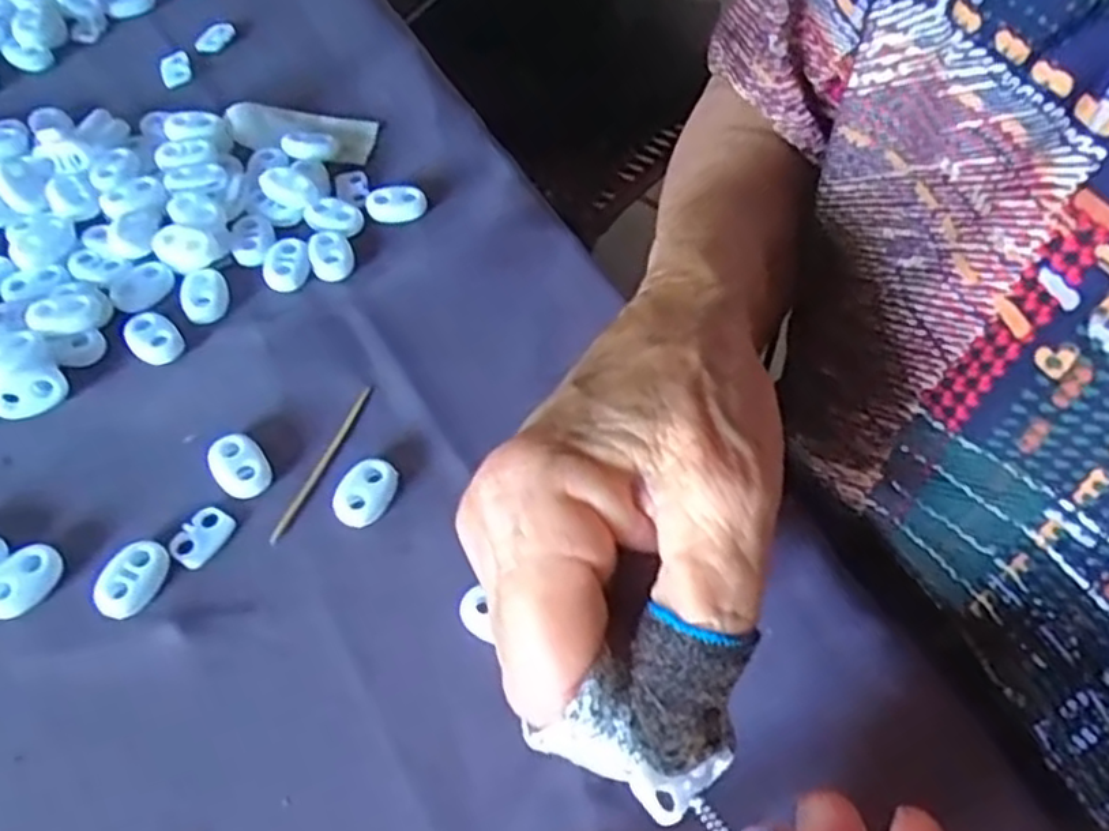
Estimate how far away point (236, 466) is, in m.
0.265
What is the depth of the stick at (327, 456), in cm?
27.0
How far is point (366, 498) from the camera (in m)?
0.261
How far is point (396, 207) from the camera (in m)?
0.326
